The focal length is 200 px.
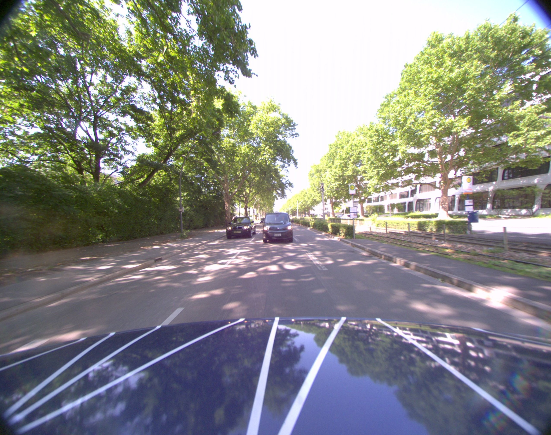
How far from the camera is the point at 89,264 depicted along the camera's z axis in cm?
739

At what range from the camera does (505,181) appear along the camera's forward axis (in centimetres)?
2945

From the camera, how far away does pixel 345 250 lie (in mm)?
9103

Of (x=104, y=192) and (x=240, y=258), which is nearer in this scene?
(x=240, y=258)

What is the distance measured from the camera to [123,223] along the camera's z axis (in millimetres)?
13327

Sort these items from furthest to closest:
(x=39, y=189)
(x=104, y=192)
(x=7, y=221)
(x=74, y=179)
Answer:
(x=104, y=192) > (x=74, y=179) > (x=39, y=189) > (x=7, y=221)

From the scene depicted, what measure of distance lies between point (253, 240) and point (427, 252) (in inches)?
389

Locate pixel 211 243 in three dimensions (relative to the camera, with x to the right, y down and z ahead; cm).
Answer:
(-458, 184, 1415)

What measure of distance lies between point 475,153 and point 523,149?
18.5 ft

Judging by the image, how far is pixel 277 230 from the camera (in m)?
11.1

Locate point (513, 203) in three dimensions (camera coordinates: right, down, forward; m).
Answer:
(35.29, -2.08, 28.75)

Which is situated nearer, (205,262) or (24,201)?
(205,262)

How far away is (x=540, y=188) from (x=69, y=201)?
42.8 m

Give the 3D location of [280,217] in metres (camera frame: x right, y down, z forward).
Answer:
(0.33, 0.02, 12.73)

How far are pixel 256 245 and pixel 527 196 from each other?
110ft

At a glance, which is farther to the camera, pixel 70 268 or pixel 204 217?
pixel 204 217

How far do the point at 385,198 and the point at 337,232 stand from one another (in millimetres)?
70449

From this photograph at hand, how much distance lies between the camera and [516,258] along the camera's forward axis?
246 inches

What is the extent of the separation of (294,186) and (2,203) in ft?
160

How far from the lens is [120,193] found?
523 inches

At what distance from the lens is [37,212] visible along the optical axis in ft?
28.9

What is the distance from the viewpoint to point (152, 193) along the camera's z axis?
17151 mm

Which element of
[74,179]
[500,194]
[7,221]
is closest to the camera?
[7,221]
